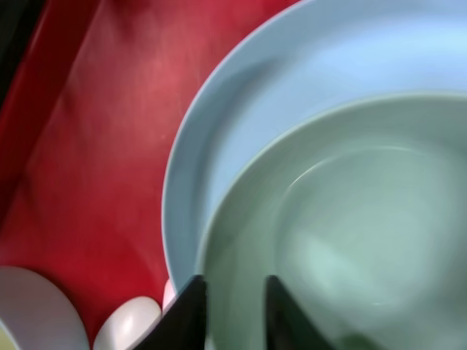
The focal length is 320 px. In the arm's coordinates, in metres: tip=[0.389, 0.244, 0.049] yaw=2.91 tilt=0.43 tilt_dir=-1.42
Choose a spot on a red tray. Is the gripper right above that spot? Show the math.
Red tray: at (59, 215)
Spot straight below the gripper: (251, 253)
Offset right in the image ≈ -0.108 m
Offset up in the image ≈ 0.010 m
Image right, in the arm's axes = (cos(yaw), sin(yaw)) = (cos(2.91), sin(2.91)) = (-0.973, 0.230)
Image up, in the arm's axes = (-sin(yaw), cos(yaw)) = (-0.230, -0.973)
Move = offset right × image right + offset up × image up = -0.108 × (-0.973, 0.230) + 0.010 × (-0.230, -0.973) = (0.103, -0.035) m
New position = tip + move = (0.389, 0.244) + (0.103, -0.035) = (0.492, 0.209) m
Length of the move = √(0.103² + (-0.035)²) = 0.109 m
Lined up (within 0.02 m)? 0.109 ≥ 0.02, so no
